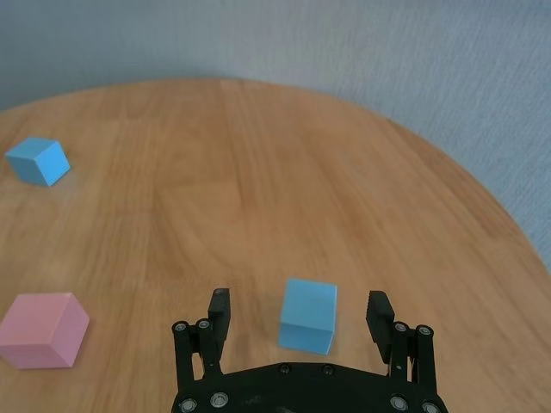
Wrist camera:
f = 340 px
lens-to-pixel (144, 364) distance - 194 mm
estimated depth of pixel (65, 379) - 187 mm
pixel (272, 300) z-depth - 228 mm
